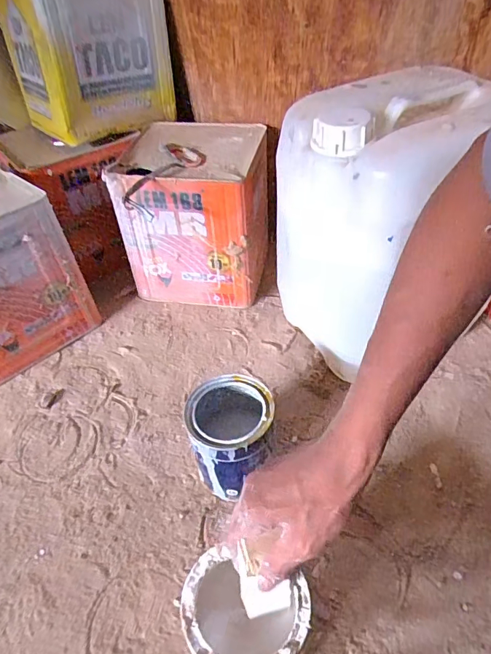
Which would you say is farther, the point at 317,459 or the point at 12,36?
the point at 12,36

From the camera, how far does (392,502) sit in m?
0.565

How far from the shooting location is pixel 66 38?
2.432 feet

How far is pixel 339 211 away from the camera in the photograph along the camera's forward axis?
53.2 cm

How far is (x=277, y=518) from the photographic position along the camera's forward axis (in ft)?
1.107

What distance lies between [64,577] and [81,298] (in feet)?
1.468

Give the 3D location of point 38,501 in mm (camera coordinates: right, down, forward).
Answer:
(-281, 237, 604)

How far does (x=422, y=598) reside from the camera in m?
0.488

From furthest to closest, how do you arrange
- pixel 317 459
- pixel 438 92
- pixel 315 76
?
pixel 315 76
pixel 438 92
pixel 317 459

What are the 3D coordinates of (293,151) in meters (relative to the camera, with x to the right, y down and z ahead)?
(0.061, -0.225, 0.571)

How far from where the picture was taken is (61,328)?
30.91 inches

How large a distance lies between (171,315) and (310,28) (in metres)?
0.542

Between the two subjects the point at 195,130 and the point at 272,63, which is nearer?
the point at 272,63

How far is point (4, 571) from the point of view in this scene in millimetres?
541

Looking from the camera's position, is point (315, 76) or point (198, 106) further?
point (198, 106)

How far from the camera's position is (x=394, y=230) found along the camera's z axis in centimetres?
48.7

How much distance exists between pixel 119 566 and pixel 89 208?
641mm

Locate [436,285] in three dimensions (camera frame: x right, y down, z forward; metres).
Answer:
(0.134, -0.029, 0.312)

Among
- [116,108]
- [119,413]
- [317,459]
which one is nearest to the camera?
[317,459]

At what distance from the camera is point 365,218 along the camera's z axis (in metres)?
0.499

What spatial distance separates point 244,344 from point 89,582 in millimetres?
421

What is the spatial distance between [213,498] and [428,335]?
384mm

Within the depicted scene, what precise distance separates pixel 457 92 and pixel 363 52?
0.752 ft
